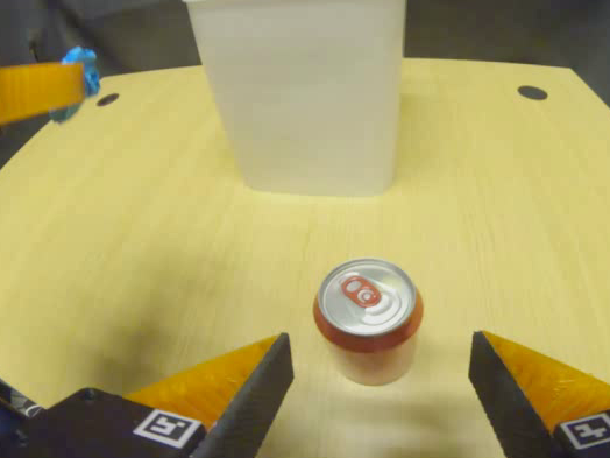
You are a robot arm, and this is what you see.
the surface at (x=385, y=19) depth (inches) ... 9.5
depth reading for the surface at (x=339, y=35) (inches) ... 10.1
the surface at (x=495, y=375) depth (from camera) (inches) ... 4.3
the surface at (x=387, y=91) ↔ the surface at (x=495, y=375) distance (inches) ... 10.8
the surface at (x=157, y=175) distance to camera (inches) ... 18.8
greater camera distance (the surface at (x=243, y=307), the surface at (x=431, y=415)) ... surface at (x=243, y=307)
